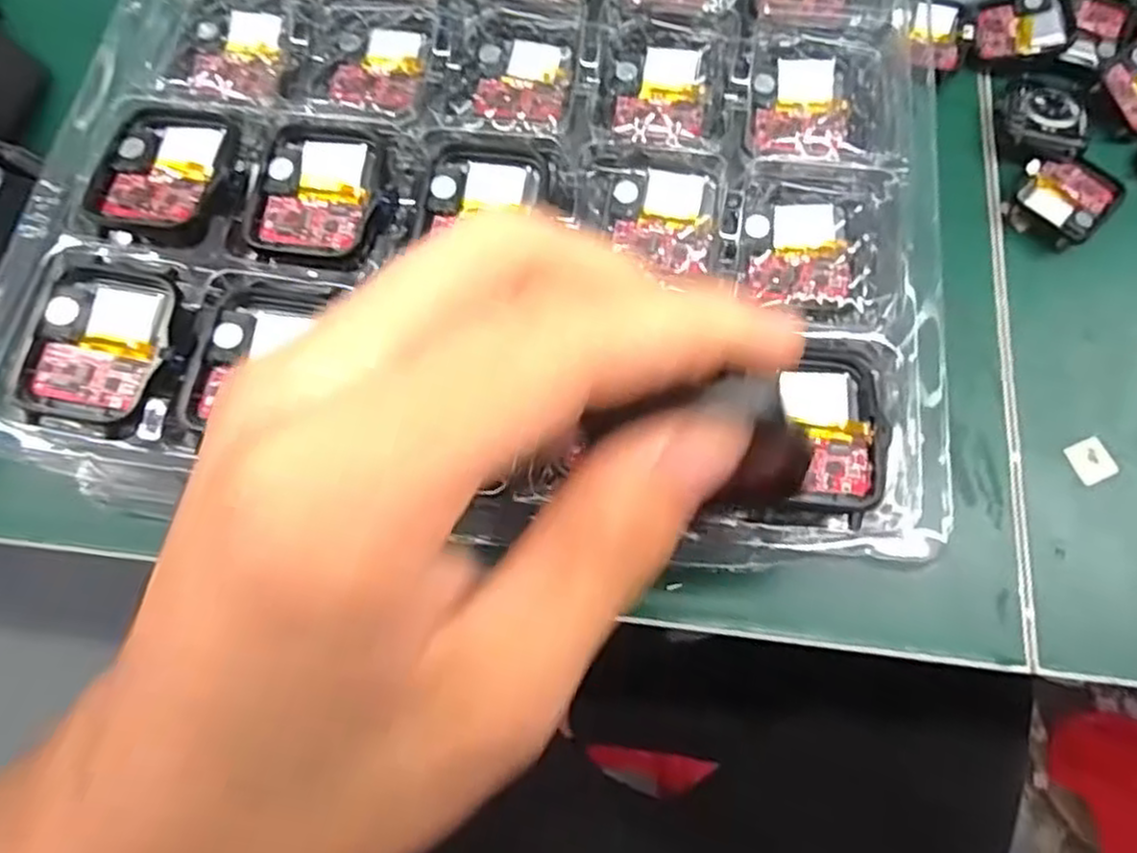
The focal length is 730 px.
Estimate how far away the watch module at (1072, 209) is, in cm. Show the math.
Edge pixels: (1021, 172), (1110, 215)
Real span ≈ 4.4 cm
Span in pixels = √((1110 − 1021)² + (215 − 172)²) = 99 px
Distance from the camera = focal length × real span ÷ span in pixels = 730 × 4.4 ÷ 99 = 32.4 cm
